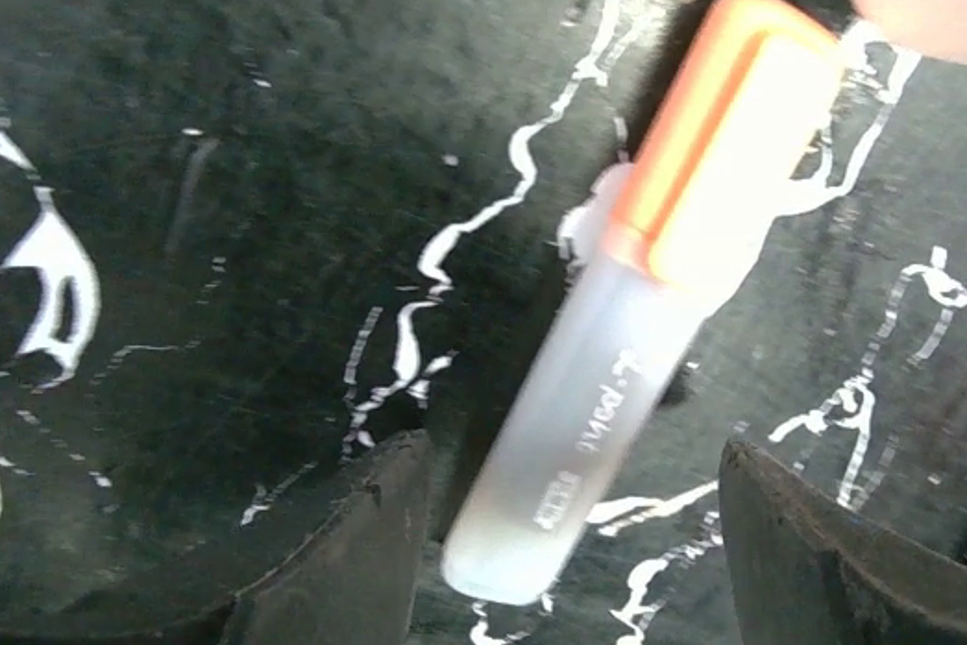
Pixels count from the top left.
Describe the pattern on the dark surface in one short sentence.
The dark surface has irregular white, marble-like veins running across it.

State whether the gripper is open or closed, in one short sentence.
The gripper is open.

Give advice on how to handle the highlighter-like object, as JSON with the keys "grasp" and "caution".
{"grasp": "Close the jaws gently across the narrow width of the barrel.", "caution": "Avoid pulling on the cap, as it could come off."}

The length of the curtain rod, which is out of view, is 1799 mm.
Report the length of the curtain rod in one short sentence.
The curtain rod is 1799 mm long.

In this picture, the orange-capped pen at x=646, y=318 is left of the gripper or right?
right

